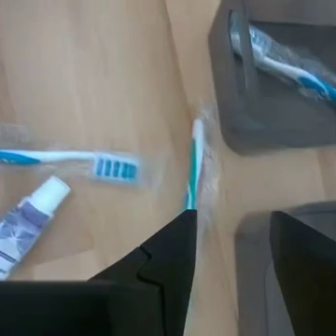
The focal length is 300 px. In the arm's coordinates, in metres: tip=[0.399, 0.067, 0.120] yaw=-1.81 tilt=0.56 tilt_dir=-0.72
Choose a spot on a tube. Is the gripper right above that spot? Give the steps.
Tube: at (4, 232)
Where the gripper would land: (177, 216)
Error right in the image ≈ -0.110 m
Error up in the image ≈ -0.010 m
Image right, in the arm's axes = (cos(yaw), sin(yaw)) = (cos(-1.81), sin(-1.81)) = (-0.237, -0.972)
Image up, in the arm's axes = (-sin(yaw), cos(yaw)) = (0.972, -0.237)
Move = error right × image right + error up × image up = -0.110 × (-0.237, -0.972) + (-0.010) × (0.972, -0.237) = (0.016, 0.109) m
Target = tip + move = (0.399, 0.067) + (0.016, 0.109) = (0.415, 0.176) m
Length of the move = √(0.016² + 0.109²) = 0.110 m
Lined up (within 0.02 m)? 0.110 ≥ 0.02, so no
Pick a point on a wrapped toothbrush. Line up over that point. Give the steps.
Wrapped toothbrush: at (193, 173)
Where the gripper would land: (177, 216)
Error right in the image ≈ 0.012 m
Error up in the image ≈ 0.033 m
Image right, in the arm's axes = (cos(yaw), sin(yaw)) = (cos(-1.81), sin(-1.81)) = (-0.237, -0.972)
Image up, in the arm's axes = (-sin(yaw), cos(yaw)) = (0.972, -0.237)
Move = error right × image right + error up × image up = 0.012 × (-0.237, -0.972) + 0.033 × (0.972, -0.237) = (0.029, -0.019) m
Target = tip + move = (0.399, 0.067) + (0.029, -0.019) = (0.428, 0.048) m
Length of the move = √(0.029² + (-0.019)²) = 0.035 m
Already lined up (within 0.02 m)? 0.035 ≥ 0.02, so no
